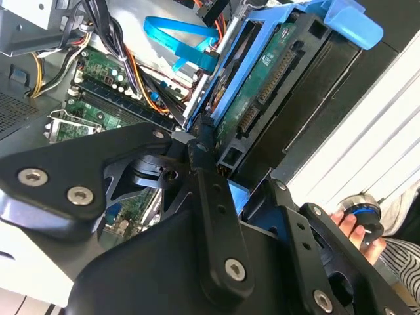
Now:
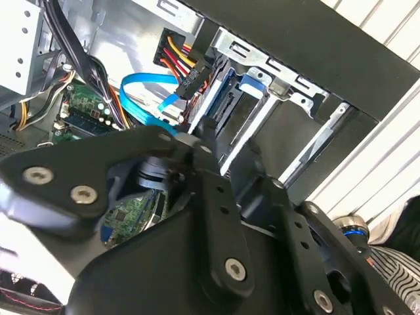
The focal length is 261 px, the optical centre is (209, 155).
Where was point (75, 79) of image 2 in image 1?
[90, 44]
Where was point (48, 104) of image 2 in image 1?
[62, 70]
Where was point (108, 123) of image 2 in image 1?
[121, 89]
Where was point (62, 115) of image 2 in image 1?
[76, 81]
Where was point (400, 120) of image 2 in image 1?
[413, 91]
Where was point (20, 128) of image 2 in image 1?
[34, 96]
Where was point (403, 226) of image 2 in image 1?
[414, 217]
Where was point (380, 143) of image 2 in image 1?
[393, 116]
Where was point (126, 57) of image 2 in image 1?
[140, 24]
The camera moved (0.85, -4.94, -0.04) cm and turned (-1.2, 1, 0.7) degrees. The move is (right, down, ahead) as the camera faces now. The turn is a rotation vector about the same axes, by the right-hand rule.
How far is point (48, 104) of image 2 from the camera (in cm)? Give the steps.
Same point in image 1: (62, 70)
Lens distortion: small
Corrected for the turn = (62, 70) rotated by (1.2, -1, -0.7) degrees = (54, 65)
Shift in y = 65 - 104 = -39 px
Pixels from centre = 65 - 155 = -90 px
Depth = (focal length * move down - pixels from centre * move ahead) / shift = (261 * (-4.94) - (-90) * (-0.04)) / (-39) = (-1289.34 - 3.6) / (-39) = -1292.94 / (-39) = 33.2 cm
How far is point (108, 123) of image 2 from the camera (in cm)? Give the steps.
Same point in image 1: (121, 89)
Lens distortion: small
Corrected for the turn = (121, 89) rotated by (1.2, -1, -0.7) degrees = (115, 84)
Shift in y = 84 - 123 = -39 px
Pixels from centre = 84 - 155 = -71 px
Depth = (focal length * move down - pixels from centre * move ahead) / shift = (261 * (-4.94) - (-71) * (-0.04)) / (-39) = (-1289.34 - 2.84) / (-39) = -1292.18 / (-39) = 33.1 cm
